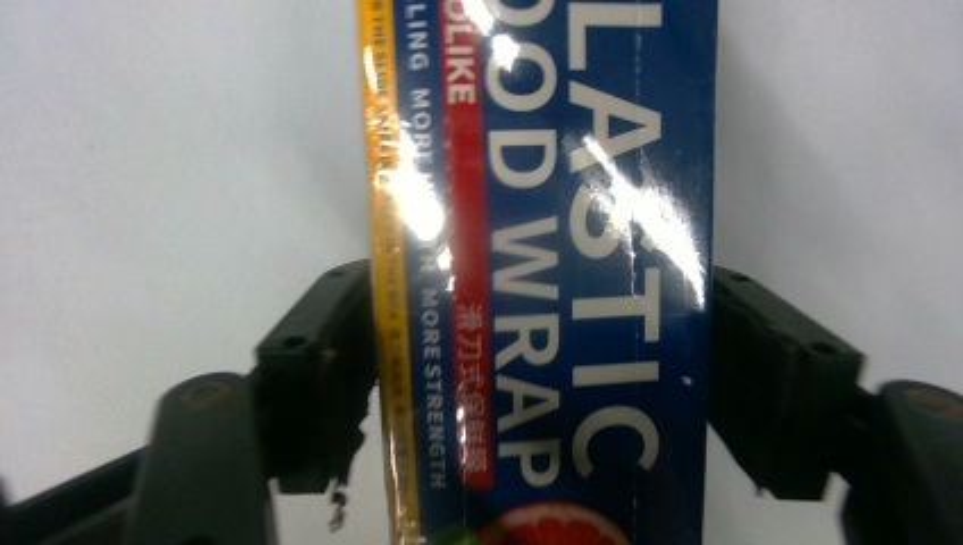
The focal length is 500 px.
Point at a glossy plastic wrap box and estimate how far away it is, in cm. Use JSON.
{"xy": [539, 96], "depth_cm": 6.8}
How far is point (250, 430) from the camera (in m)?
0.06
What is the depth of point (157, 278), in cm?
12.4
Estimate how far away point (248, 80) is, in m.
0.12
